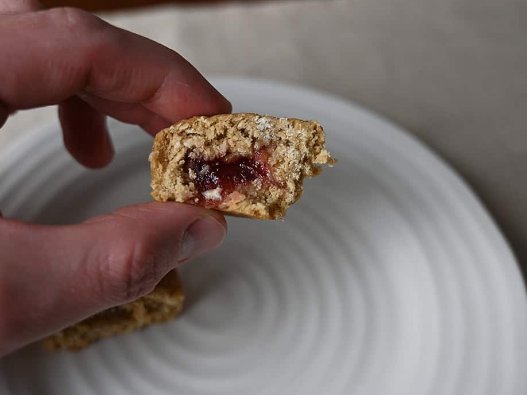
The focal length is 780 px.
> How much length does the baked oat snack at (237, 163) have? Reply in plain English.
0.045 m end to end.
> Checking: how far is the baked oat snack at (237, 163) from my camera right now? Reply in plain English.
I'd say 0.195 m.
